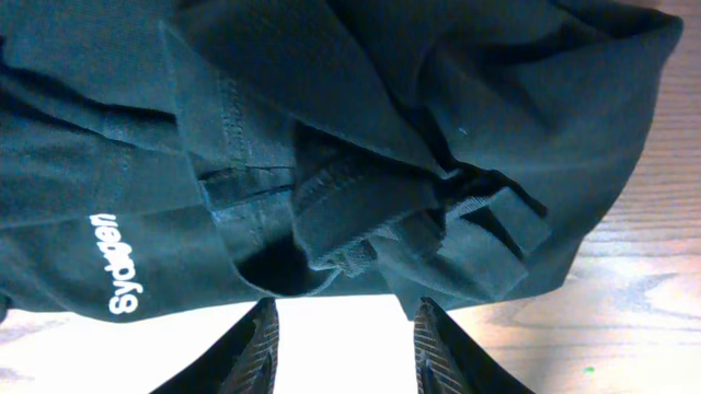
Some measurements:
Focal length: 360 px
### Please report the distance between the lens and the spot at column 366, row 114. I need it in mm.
90 mm.

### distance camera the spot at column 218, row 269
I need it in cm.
16.7 cm.

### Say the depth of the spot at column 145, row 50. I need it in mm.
106 mm.

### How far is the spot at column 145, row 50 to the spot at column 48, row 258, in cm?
10.1 cm.

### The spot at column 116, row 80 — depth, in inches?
4.3 in.

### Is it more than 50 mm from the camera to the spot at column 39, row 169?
Yes.

